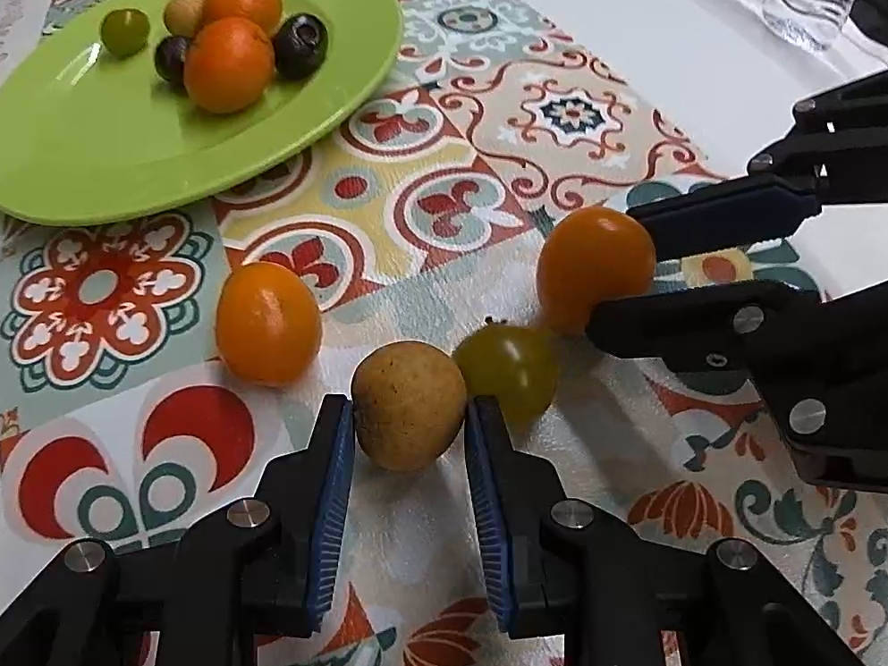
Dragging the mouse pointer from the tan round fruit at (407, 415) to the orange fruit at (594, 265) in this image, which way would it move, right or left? right
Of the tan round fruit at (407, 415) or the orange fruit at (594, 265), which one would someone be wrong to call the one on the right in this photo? the tan round fruit
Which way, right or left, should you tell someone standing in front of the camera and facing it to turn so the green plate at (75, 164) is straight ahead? right
